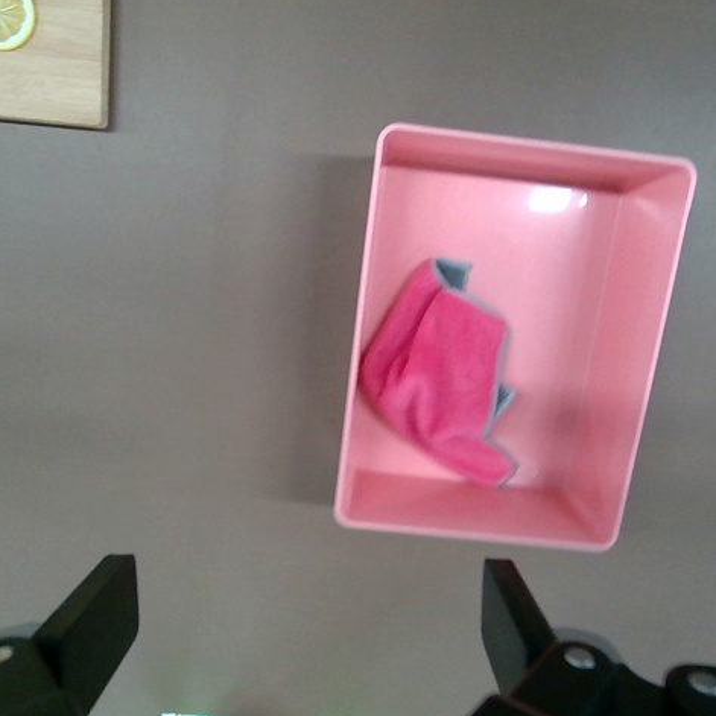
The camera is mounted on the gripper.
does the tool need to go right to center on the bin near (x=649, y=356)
yes
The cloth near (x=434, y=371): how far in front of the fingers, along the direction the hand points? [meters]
0.394 m forward.
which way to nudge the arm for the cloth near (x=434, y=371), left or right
Right!
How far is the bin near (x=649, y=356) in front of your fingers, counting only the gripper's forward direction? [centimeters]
Estimated 31.0 cm.
